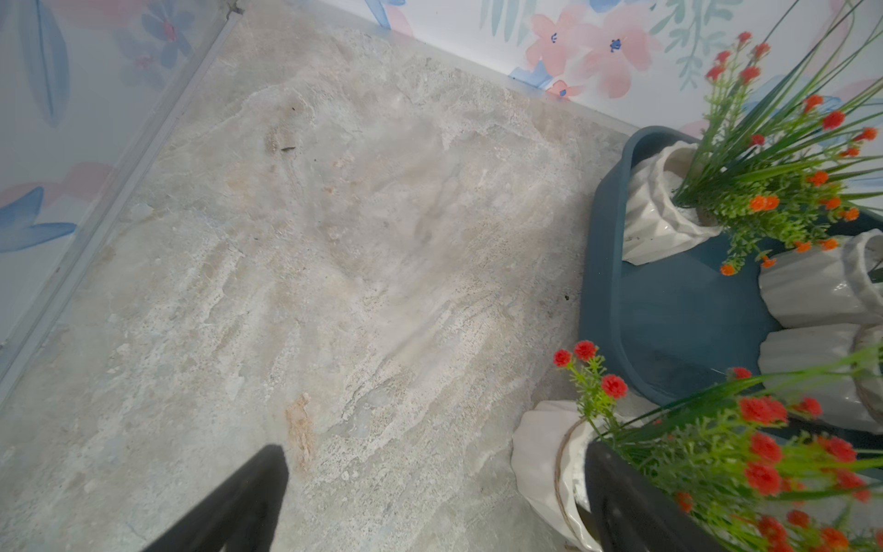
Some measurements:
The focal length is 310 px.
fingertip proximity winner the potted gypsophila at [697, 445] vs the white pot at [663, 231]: The potted gypsophila
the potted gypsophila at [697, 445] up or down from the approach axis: Down
